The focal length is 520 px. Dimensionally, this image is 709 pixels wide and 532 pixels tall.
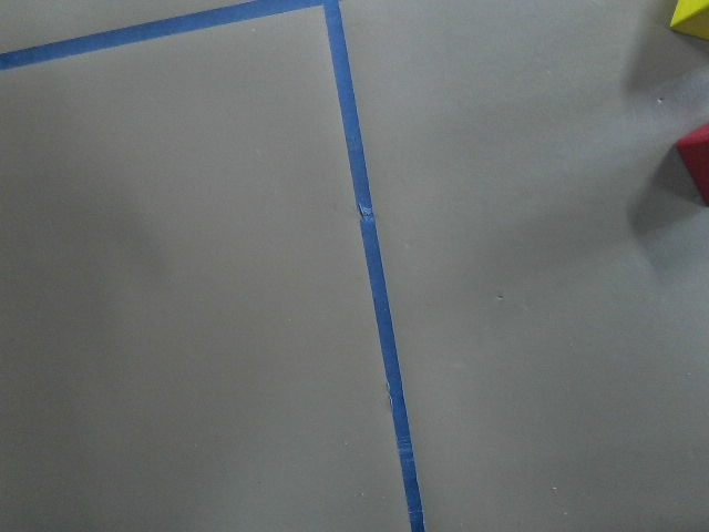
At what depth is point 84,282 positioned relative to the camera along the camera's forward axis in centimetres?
34.3

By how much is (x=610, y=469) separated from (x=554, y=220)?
6.85 inches

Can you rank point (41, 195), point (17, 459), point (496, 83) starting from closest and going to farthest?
1. point (496, 83)
2. point (41, 195)
3. point (17, 459)

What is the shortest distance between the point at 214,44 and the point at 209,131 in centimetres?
5.2

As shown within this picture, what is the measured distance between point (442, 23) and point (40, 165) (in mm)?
270

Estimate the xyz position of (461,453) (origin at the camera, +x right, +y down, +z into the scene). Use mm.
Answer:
(72, 125, 349)

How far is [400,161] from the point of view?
32.4 cm

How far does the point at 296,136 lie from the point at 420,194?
0.086 meters

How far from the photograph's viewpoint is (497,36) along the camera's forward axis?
1.020 feet

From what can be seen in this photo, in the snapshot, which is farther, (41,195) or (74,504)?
(74,504)

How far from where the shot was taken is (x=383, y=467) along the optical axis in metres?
0.352

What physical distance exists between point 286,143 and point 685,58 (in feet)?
0.811

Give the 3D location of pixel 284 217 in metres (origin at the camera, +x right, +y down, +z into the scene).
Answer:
(-0.046, -0.033, 0.332)

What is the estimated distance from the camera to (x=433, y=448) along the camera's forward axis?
13.76 inches

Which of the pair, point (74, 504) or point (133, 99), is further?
point (74, 504)

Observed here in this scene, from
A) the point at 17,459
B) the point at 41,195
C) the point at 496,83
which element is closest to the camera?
the point at 496,83

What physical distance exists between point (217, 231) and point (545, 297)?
0.216 m

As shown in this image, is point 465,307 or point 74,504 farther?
point 74,504

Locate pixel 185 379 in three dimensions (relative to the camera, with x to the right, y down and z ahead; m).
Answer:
(-0.115, 0.075, 0.349)

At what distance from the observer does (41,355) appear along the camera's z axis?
1.152ft

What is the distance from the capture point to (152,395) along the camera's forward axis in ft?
1.154

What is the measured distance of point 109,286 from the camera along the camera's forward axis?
343mm

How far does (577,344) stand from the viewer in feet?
1.102
